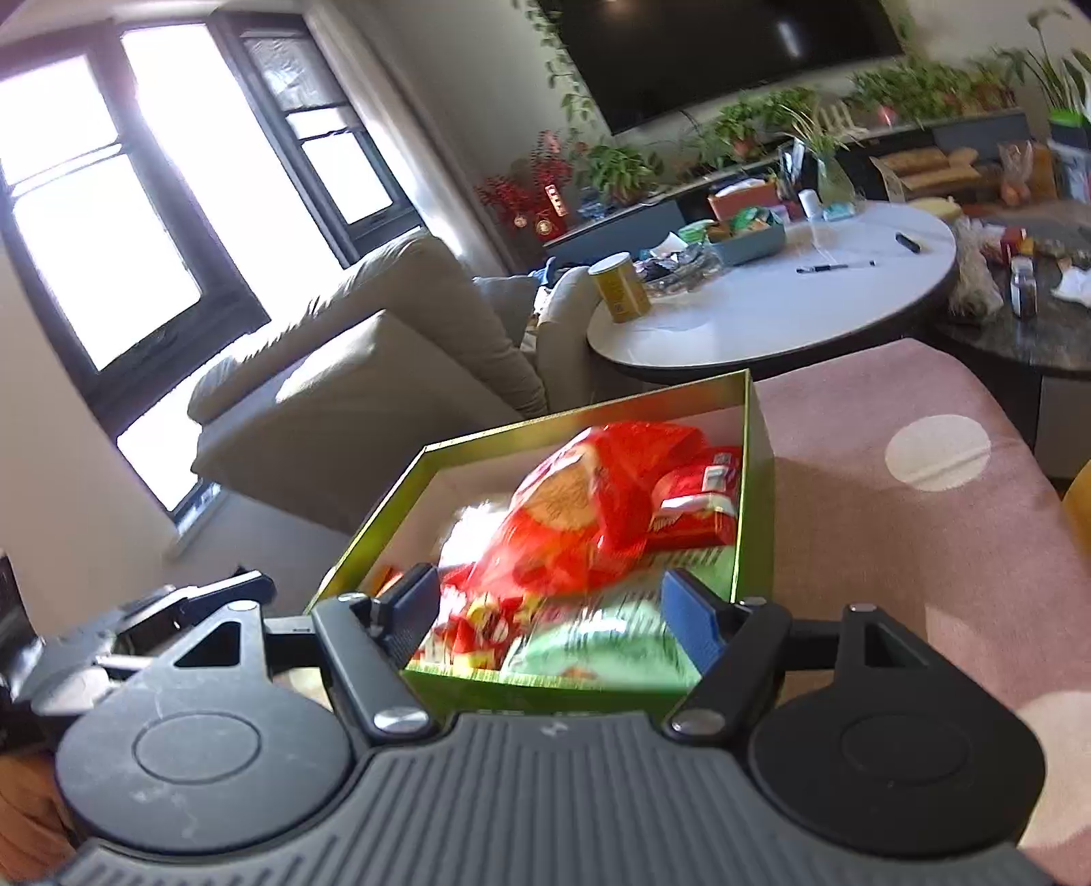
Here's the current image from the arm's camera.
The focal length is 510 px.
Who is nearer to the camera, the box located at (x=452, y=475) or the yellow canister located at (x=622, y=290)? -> box
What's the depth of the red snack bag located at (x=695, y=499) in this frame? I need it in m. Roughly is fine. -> 0.27
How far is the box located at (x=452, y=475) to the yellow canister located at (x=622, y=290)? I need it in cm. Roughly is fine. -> 62
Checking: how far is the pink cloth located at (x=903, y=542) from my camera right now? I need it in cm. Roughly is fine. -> 21
